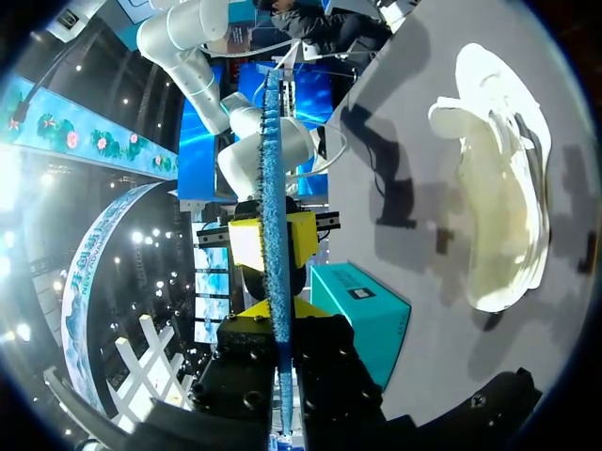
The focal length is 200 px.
The point at 137,314 lies at roughly 3.7 m from the camera.
The point at 194,321 lies at roughly 6.0 m from the camera.
The point at 383,109 lies at roughly 0.4 m from the camera.
The point at 196,175 lies at roughly 2.2 m from the camera.
The point at 135,129 lies at roughly 3.2 m from the camera.
